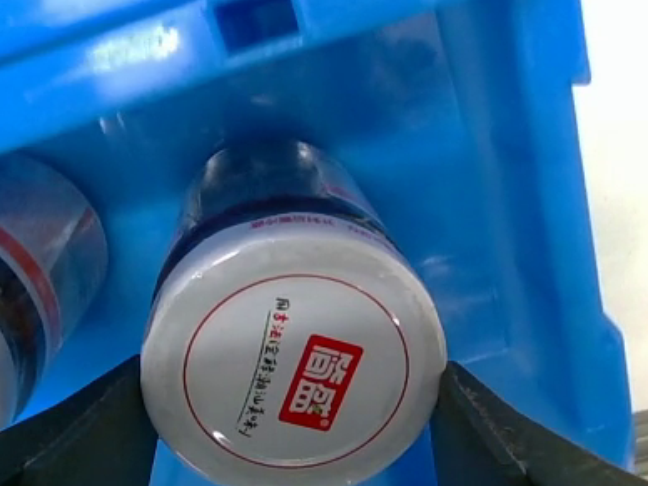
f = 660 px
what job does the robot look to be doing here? Picking or placing a jar
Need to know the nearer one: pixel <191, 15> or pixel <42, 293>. pixel <191, 15>
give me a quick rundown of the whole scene Looking down into a blue plastic container, there's a jar with a white lid in the foreground. The lid has a thin red ring, a red square logo and a line of handwritten-style Chinese text. Another jar is partly visible at the left edge, and a pale surface shows outside the container on the right.
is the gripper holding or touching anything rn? The dark gripper fingers are on either side of a white-lidded jar and seem to be gripping it.
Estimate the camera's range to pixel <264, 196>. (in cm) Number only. 13.5
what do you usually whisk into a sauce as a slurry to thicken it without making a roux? Cornstarch mixed with cold water
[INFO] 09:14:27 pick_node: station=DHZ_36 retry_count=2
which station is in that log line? DHZ_36
